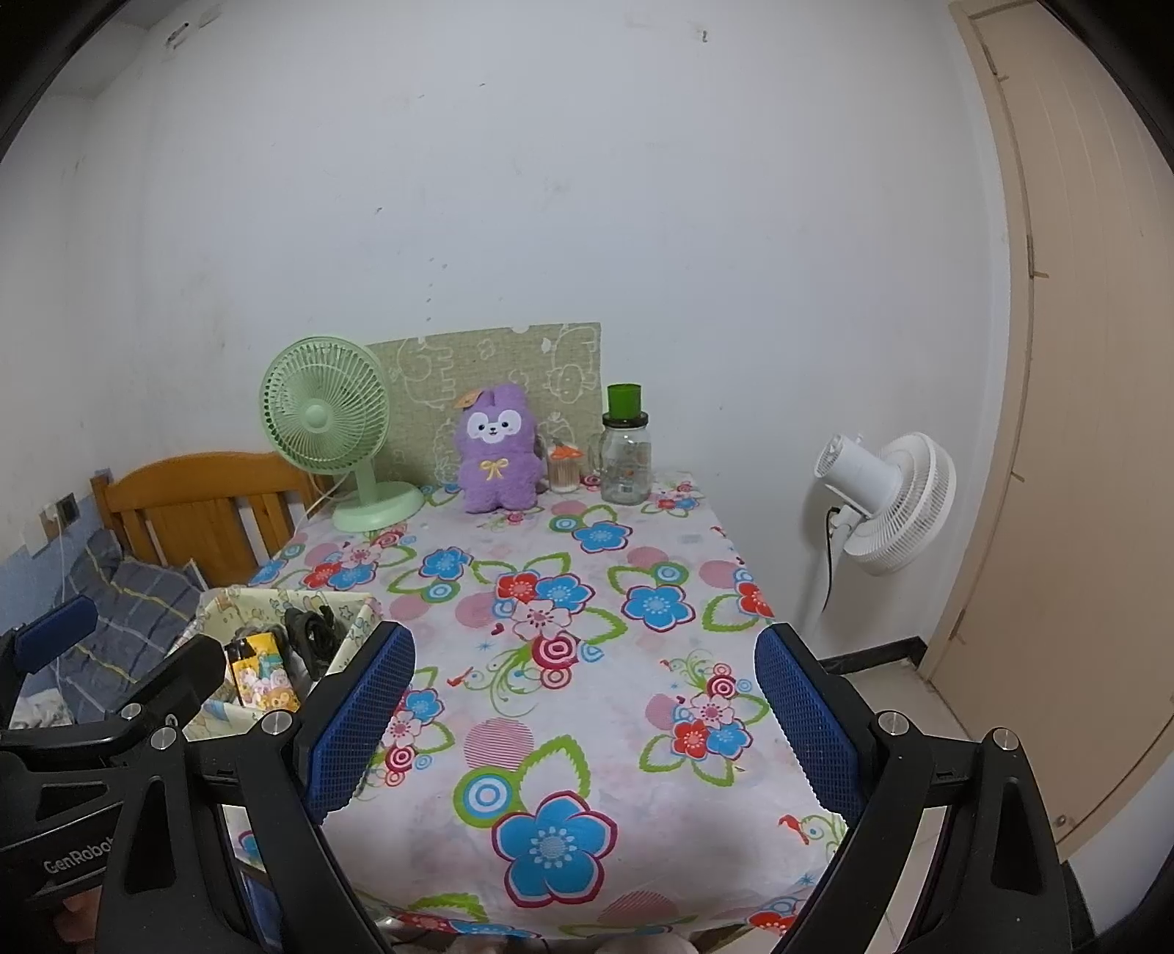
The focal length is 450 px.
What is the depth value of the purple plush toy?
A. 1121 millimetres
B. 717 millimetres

B.

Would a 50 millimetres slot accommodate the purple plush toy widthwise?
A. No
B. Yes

A.

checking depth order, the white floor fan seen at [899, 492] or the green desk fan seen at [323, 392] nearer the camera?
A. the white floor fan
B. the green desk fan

B.

